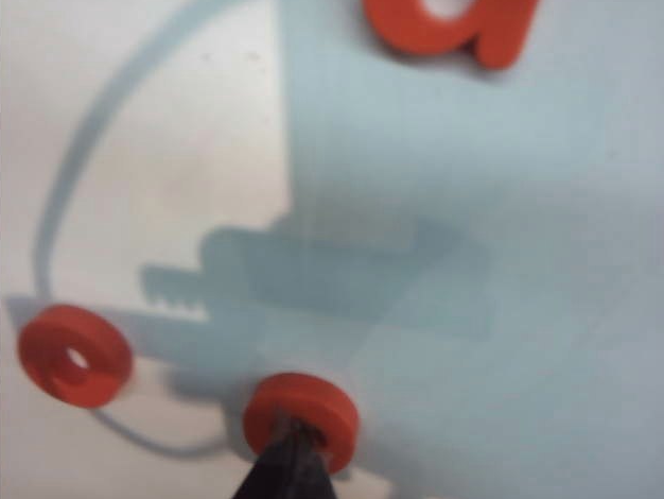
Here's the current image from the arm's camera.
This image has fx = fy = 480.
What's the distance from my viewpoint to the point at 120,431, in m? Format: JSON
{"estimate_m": 0.119}
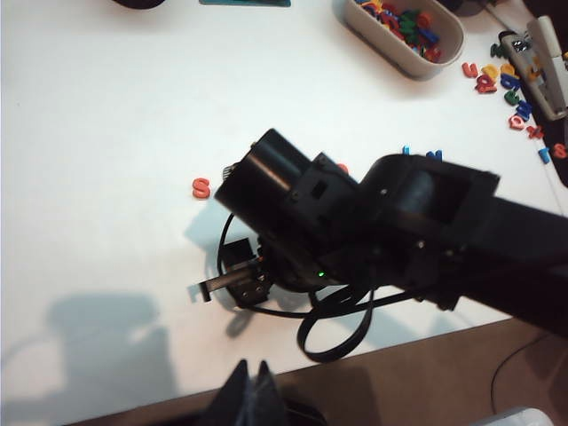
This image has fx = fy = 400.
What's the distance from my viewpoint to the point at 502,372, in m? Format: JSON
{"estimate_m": 1.289}
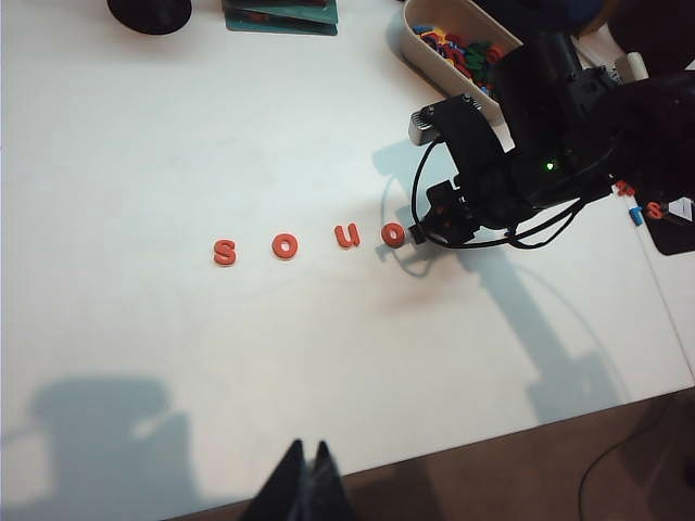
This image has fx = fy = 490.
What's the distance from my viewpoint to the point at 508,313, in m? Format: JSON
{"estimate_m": 0.533}
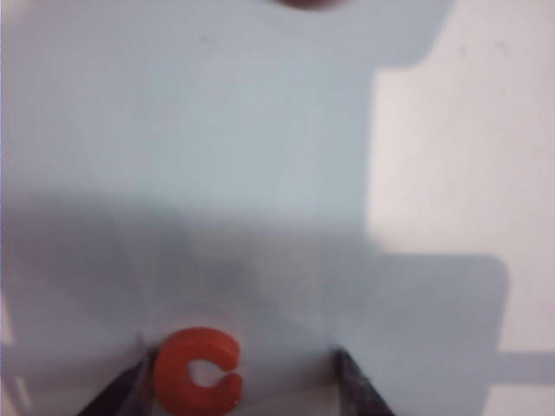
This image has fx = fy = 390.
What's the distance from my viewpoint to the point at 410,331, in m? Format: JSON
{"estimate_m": 0.098}
